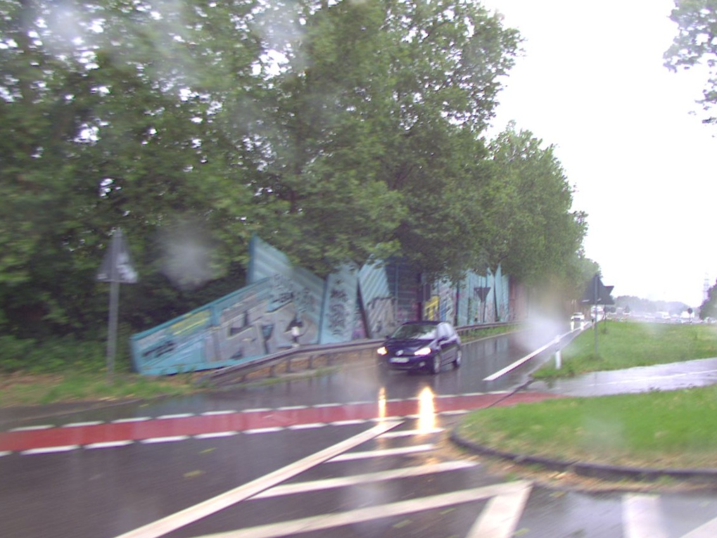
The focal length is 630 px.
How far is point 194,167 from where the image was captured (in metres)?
16.8

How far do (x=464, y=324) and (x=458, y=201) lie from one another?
34.6 ft

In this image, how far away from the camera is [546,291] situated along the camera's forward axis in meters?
77.8

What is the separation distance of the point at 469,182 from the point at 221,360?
60.4ft

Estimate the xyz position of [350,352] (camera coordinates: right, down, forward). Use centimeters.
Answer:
(-30, 311, 2406)

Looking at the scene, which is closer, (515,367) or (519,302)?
(515,367)

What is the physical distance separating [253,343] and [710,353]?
16583 mm

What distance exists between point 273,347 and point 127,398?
7666 millimetres

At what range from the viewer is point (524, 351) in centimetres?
2579

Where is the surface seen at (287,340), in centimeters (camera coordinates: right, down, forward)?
(-226, 222, 1997)

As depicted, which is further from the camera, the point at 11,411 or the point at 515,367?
the point at 515,367

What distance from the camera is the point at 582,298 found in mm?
21326

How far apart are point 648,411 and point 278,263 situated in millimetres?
12944

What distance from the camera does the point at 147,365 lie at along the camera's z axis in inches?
542

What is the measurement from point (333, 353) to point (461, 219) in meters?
10.2

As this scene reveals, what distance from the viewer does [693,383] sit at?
45.1 feet

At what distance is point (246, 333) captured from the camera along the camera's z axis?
1748cm

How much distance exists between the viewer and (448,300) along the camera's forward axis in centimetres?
3784

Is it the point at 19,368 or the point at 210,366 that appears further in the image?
the point at 210,366

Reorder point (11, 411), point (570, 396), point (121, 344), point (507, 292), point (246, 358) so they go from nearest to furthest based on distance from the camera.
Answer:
point (11, 411) → point (570, 396) → point (121, 344) → point (246, 358) → point (507, 292)

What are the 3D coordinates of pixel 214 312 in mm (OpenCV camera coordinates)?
(-3717, 1082, 16155)

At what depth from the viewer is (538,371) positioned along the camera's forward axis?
1711 centimetres

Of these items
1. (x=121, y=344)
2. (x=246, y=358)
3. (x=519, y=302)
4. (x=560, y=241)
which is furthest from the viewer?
(x=560, y=241)
